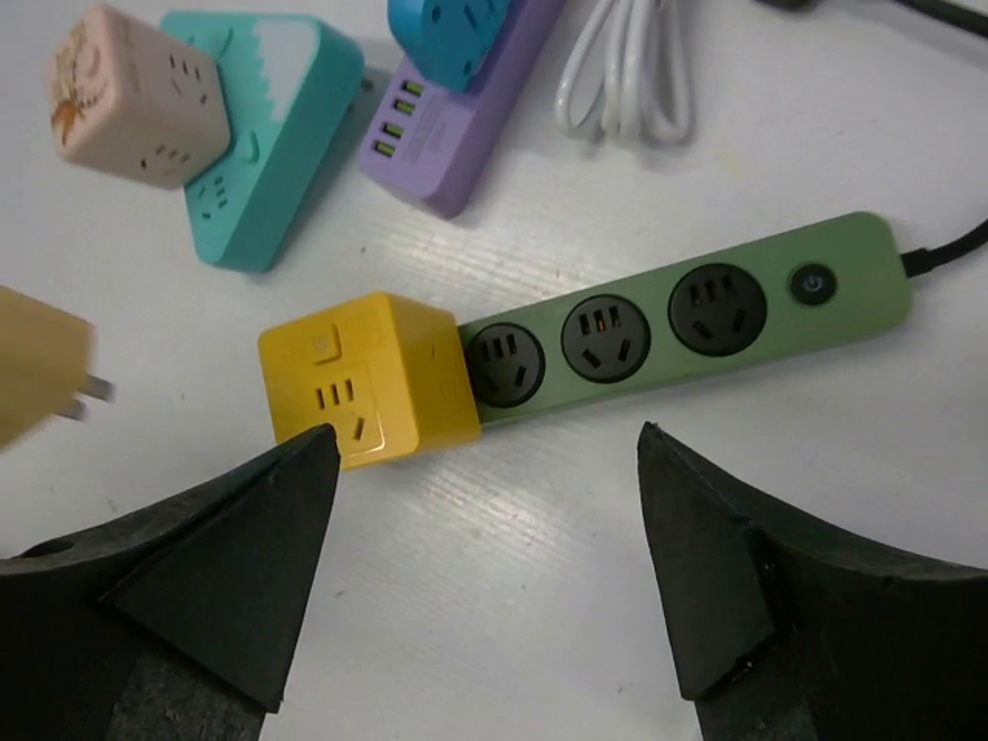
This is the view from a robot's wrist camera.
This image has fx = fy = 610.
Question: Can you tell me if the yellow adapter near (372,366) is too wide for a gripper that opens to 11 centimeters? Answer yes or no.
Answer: no

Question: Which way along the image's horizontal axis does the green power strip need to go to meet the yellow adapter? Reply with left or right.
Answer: left

